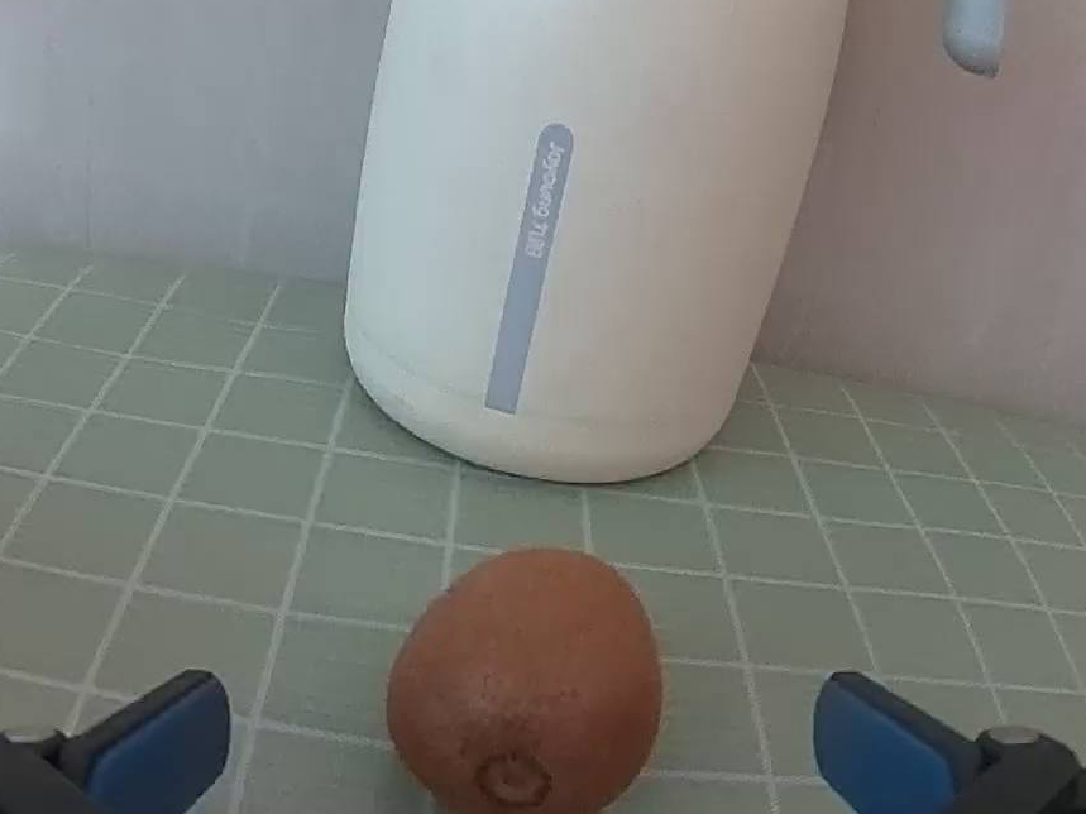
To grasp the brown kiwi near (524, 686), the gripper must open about 50 millimetres.
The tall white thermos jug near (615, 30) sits 200 millimetres from the camera.
